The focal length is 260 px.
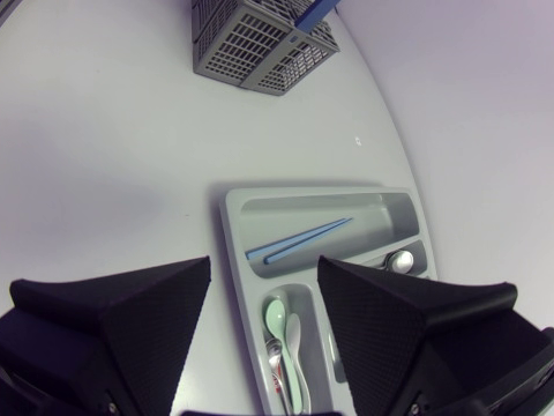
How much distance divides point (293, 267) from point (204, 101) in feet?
0.698

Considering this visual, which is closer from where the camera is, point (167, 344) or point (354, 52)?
point (167, 344)

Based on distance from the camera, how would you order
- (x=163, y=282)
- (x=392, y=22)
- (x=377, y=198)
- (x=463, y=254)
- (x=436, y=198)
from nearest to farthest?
1. (x=163, y=282)
2. (x=377, y=198)
3. (x=463, y=254)
4. (x=436, y=198)
5. (x=392, y=22)

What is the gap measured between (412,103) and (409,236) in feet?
1.463

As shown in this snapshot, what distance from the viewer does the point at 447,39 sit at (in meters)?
0.520

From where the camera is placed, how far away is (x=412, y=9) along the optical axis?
583 mm

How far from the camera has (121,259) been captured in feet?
0.586

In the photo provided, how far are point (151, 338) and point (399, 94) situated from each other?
0.818 metres

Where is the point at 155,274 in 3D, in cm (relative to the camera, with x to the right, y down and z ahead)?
(-3.9, 2.2, 7.7)

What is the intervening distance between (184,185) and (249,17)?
0.184 meters

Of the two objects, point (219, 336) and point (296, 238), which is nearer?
point (219, 336)

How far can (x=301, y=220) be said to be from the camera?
31.2 cm

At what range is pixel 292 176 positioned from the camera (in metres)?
0.330

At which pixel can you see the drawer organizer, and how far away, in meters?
(306, 193), 0.271 meters

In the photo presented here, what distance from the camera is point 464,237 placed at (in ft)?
1.752

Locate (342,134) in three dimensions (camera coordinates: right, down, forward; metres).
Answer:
(0.118, -0.130, 0.449)

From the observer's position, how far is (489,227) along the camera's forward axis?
48.0 cm

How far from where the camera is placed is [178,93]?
0.844 feet
